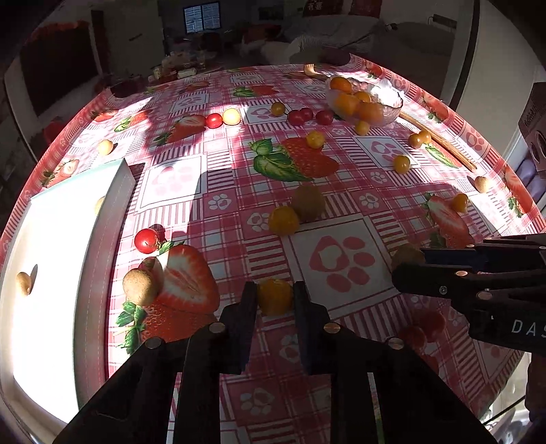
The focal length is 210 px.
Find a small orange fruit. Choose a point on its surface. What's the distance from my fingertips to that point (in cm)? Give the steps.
Where the fingertips would meet: pixel (274, 288), depth ≈ 13.1 cm
Small orange fruit: pixel (275, 296), depth ≈ 11.2 cm
Forward = object depth - fingertip depth = 11.2 - 13.1 = -1.9 cm
Right of the fingertips ≈ 0.0 cm
Down from the fingertips ≈ 0.0 cm
Straight-line distance = √(forward² + right² + down²) = √((-1.9)² + 0.0² + 0.0²) = 1.9 cm
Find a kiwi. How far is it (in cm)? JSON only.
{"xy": [140, 285], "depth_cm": 10.8}
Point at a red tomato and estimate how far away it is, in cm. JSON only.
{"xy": [146, 240], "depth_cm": 13.2}
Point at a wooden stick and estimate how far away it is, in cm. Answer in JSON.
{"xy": [440, 142], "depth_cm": 24.9}
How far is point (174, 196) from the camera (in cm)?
17.6
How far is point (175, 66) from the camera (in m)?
1.238
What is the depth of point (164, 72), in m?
1.221
